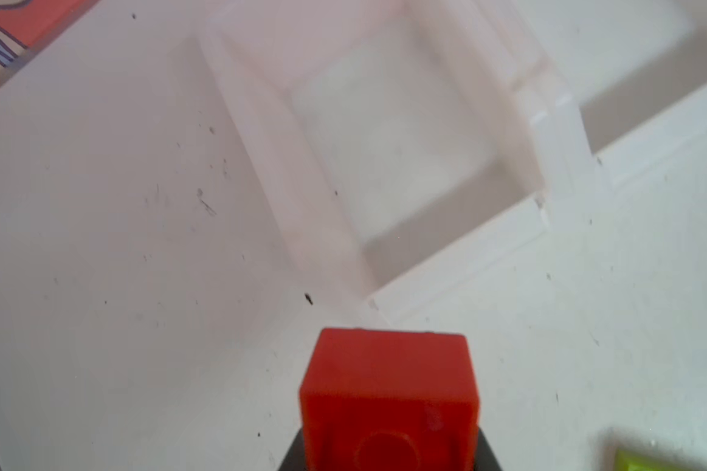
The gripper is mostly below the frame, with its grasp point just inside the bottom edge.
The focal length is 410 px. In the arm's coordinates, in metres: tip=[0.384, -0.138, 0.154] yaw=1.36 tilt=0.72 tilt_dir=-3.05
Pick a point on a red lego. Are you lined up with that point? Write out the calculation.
Red lego: pixel (390, 388)
Spot straight below the gripper: (381, 456)
Gap right in the picture ~ 0.009 m
Gap up in the picture ~ 0.018 m
Picture right, in the arm's axes = (cos(yaw), sin(yaw)) = (cos(1.36), sin(1.36)) = (0.209, 0.978)
Picture up, in the arm's axes = (-sin(yaw), cos(yaw)) = (-0.978, 0.209)
Move = gap right * picture right + gap up * picture up = 0.009 * (0.209, 0.978) + 0.018 * (-0.978, 0.209) = (-0.016, 0.013) m
New position = tip + move = (0.384, -0.138) + (-0.016, 0.013) = (0.368, -0.125) m
Distance to move = sqrt((-0.016)**2 + 0.013**2) = 0.021 m
Lined up (within 0.02 m)? 0.021 >= 0.02, so no
